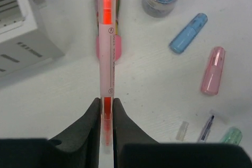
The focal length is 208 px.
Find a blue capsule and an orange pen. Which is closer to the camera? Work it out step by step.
Blue capsule: at (188, 33), depth ≈ 35.4 cm
Orange pen: at (108, 56), depth ≈ 12.6 cm
Compare the depths: 12.6 < 35.4
Closer: orange pen
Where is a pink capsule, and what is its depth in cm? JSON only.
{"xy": [213, 71], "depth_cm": 34.8}
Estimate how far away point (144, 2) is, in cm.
35.5
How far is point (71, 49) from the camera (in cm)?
36.8
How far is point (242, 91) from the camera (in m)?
0.355
